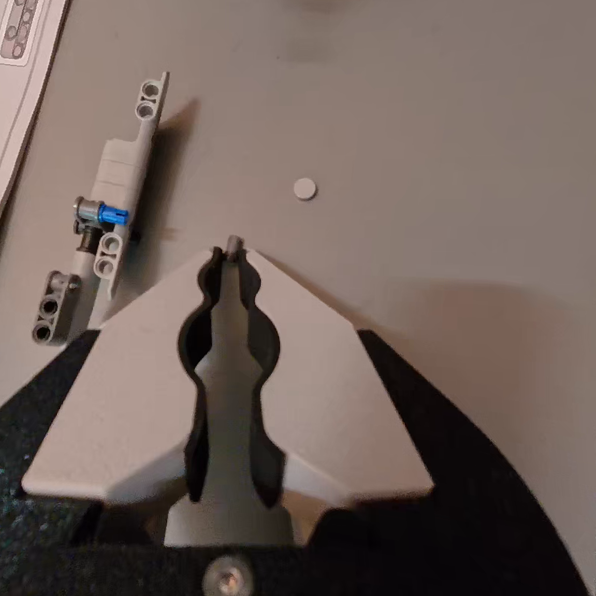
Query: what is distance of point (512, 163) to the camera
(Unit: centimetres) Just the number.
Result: 16.3
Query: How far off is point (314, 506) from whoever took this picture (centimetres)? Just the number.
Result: 7.0
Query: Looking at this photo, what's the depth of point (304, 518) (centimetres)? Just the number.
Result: 7.5
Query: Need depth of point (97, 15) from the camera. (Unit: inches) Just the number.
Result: 6.6
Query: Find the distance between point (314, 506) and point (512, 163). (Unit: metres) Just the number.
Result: 0.144
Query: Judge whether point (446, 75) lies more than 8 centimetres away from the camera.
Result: yes
